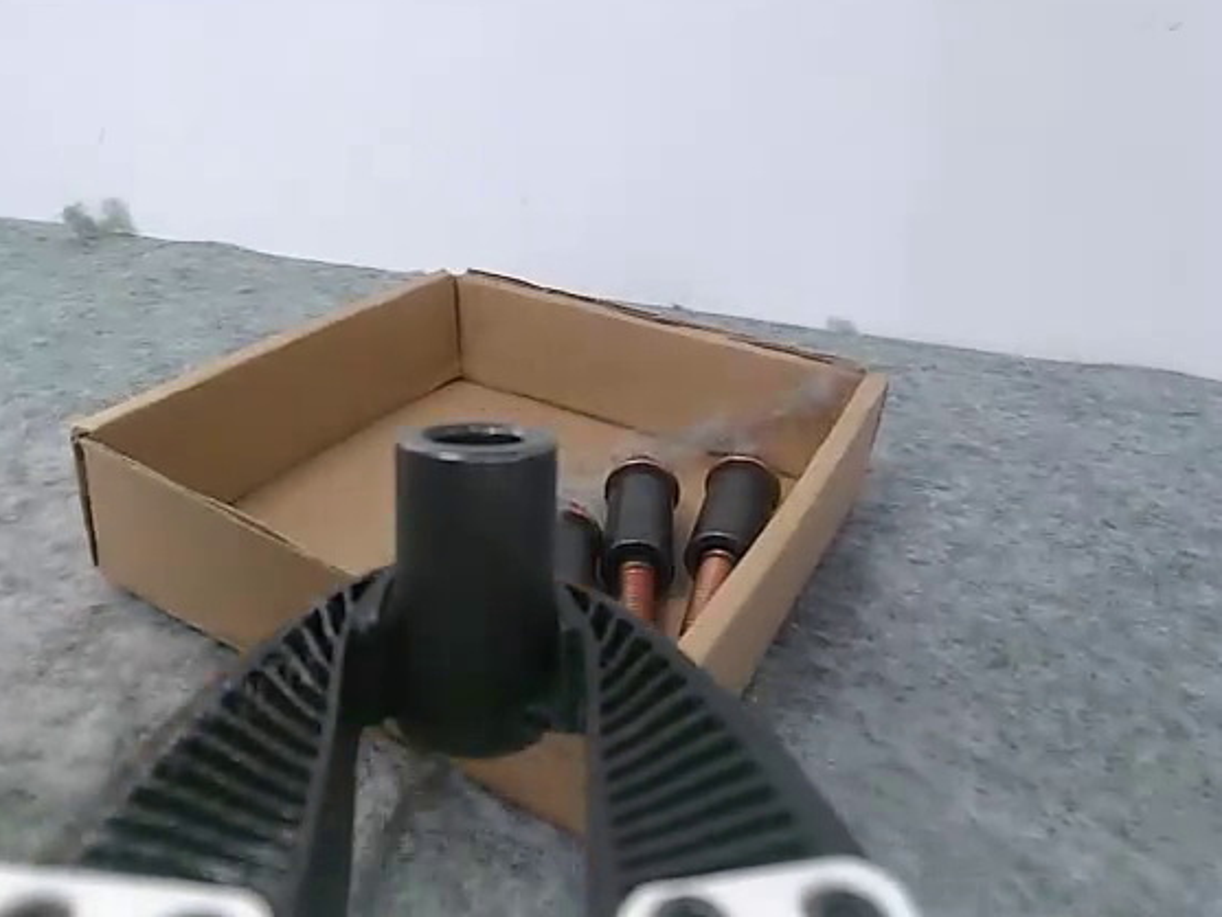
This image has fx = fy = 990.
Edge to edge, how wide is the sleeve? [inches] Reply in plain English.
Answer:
0.7 inches
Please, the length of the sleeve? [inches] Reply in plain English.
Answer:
1.5 inches or so.
